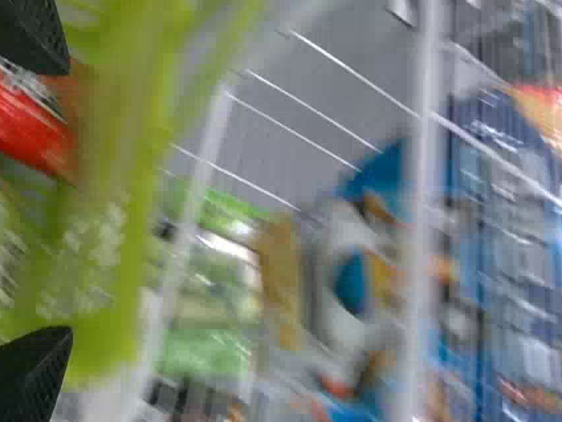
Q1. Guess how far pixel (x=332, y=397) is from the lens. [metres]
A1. 0.390 metres

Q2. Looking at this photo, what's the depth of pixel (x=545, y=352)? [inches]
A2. 12.8 inches

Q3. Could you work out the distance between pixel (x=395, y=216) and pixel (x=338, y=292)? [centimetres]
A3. 7.2 centimetres

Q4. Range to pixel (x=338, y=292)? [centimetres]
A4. 40.1 centimetres

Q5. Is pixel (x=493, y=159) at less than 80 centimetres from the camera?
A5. Yep

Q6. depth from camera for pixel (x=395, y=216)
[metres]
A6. 0.400 metres

